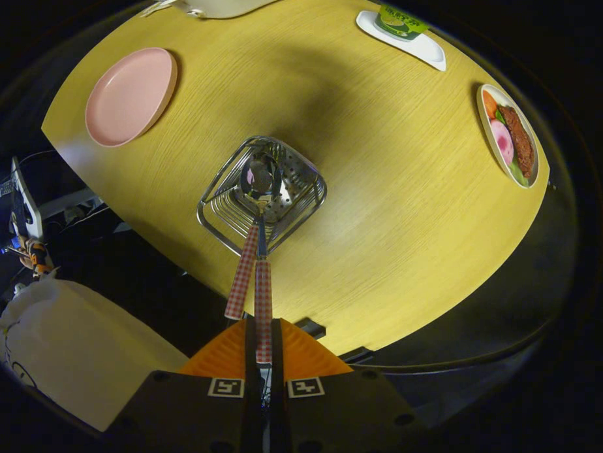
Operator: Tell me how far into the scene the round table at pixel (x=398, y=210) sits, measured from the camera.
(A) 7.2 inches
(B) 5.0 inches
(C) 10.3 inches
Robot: (C)
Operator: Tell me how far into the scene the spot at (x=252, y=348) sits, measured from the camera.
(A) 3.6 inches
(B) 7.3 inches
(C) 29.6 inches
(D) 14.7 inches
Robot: (A)
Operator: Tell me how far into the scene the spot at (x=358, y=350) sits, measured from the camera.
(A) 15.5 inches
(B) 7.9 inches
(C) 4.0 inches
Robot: (A)
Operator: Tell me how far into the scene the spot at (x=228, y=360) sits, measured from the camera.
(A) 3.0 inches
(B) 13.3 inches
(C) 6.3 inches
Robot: (A)
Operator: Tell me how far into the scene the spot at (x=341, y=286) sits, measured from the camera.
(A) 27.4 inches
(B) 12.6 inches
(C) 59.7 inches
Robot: (B)
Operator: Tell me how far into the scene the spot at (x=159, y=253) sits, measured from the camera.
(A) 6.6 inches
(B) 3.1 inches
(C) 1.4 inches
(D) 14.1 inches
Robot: (D)
